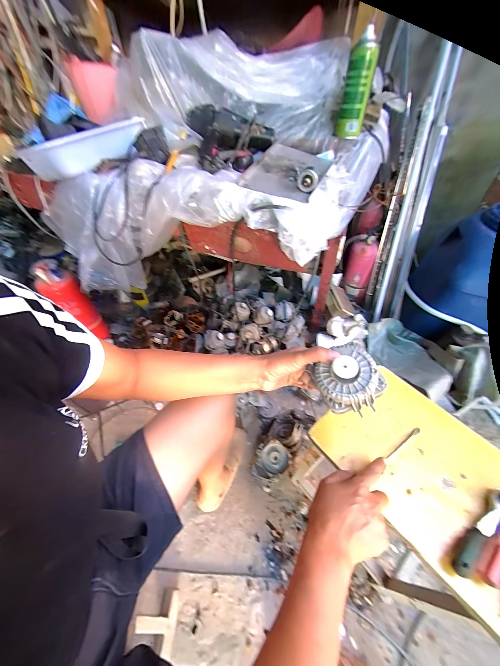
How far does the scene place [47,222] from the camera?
0.719 metres

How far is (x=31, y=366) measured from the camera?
189 mm

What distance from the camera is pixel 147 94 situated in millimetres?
697

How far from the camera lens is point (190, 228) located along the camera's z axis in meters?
0.623

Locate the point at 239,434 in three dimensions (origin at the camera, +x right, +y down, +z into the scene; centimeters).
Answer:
(-3.7, 36.2, 85.3)

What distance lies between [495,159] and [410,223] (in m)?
0.379

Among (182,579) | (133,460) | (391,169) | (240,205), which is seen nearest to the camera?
(133,460)

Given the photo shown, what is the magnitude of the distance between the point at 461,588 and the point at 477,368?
0.654 m

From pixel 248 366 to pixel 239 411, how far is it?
54.6cm

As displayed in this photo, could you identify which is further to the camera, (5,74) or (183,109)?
(5,74)

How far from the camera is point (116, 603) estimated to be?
0.292m

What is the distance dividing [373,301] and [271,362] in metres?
0.970

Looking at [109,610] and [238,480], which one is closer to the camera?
[109,610]

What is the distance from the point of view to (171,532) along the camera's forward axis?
40.6 centimetres

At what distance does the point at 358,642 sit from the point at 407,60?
5.453 ft

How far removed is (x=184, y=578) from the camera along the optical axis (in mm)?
619

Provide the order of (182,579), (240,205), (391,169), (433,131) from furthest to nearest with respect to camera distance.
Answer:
(391,169) → (433,131) → (182,579) → (240,205)

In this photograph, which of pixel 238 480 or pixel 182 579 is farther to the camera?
pixel 238 480

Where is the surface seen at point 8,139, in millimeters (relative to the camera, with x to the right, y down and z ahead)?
(-977, -782, 969)

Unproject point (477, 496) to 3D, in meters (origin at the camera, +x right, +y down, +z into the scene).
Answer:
(0.349, 0.251, 0.367)

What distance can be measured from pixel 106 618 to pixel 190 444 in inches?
8.37

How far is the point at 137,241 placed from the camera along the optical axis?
0.661 m

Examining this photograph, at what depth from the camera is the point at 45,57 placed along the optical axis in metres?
0.830
